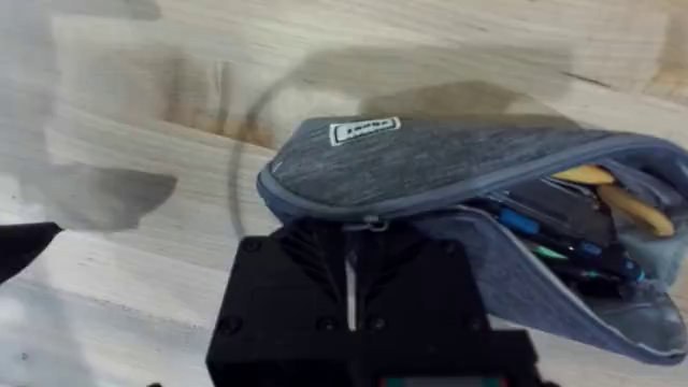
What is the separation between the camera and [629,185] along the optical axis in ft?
0.707

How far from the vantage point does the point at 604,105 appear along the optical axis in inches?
9.28

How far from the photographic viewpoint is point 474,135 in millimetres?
180

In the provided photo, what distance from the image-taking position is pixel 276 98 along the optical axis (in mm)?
246

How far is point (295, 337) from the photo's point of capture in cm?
11.9

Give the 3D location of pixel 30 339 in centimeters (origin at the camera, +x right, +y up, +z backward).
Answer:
(-23.4, -11.1, -28.9)

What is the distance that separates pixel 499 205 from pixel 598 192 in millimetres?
63

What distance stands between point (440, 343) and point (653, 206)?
0.568ft

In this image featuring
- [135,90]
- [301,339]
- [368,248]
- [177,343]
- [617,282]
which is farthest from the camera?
[177,343]

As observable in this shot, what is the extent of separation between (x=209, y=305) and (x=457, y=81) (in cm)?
22.4

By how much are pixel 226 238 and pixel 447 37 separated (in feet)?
0.625

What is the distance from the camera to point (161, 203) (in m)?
0.263

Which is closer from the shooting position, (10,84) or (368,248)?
(368,248)

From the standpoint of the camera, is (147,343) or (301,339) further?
(147,343)

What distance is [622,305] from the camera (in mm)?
218

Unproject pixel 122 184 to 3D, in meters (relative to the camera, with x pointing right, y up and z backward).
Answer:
(-0.151, 0.002, -0.262)

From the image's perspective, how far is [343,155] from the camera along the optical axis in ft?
0.627

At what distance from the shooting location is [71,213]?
268 millimetres

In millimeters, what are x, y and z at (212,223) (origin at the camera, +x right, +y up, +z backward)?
(-92, -24, -264)

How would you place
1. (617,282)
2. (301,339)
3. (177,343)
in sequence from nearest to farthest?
(301,339)
(617,282)
(177,343)

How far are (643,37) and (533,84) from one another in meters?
0.065

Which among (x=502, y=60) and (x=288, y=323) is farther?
(x=502, y=60)
